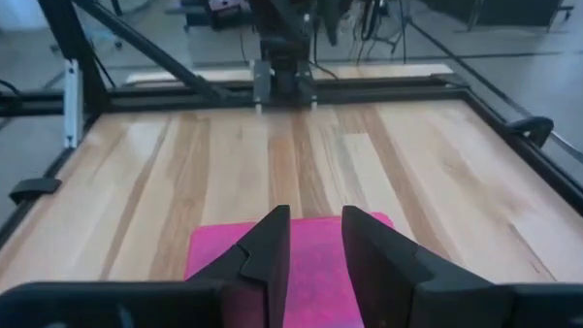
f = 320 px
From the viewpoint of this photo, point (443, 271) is 0.063 m away.
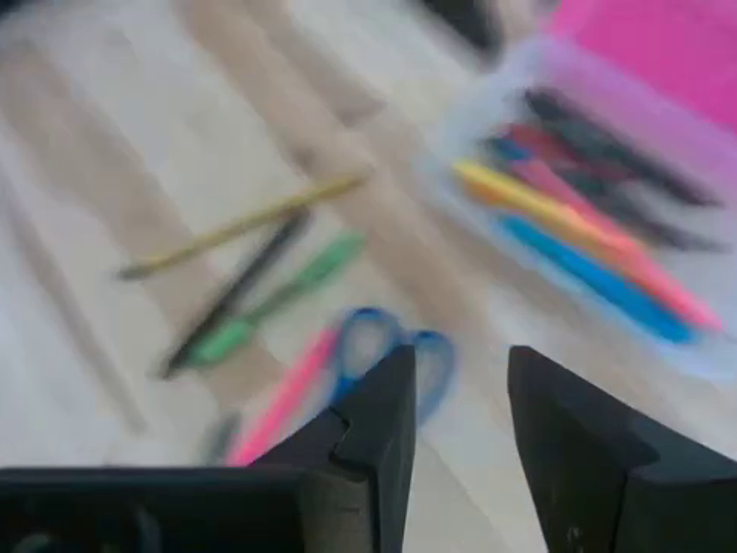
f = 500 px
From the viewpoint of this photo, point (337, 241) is 0.338 m away.
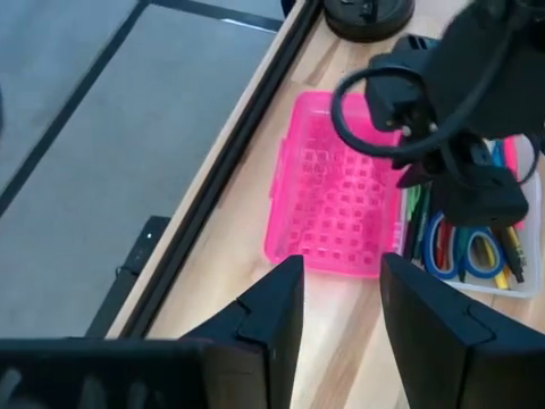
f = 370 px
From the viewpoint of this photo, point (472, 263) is 0.344 m away.
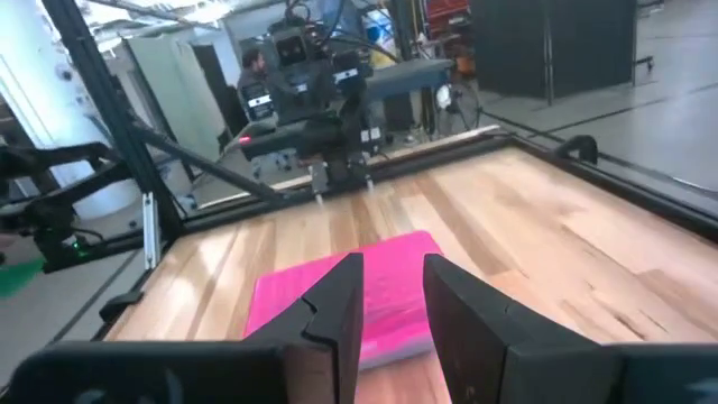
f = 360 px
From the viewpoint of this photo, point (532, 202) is 0.534 m away.
